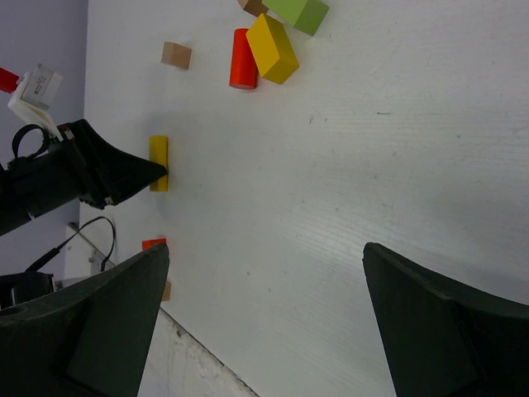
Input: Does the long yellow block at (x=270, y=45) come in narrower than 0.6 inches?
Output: no
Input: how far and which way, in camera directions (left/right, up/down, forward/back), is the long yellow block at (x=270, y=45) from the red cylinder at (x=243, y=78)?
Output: 1.0 inches to the right, 0.5 inches up and 1.3 inches back
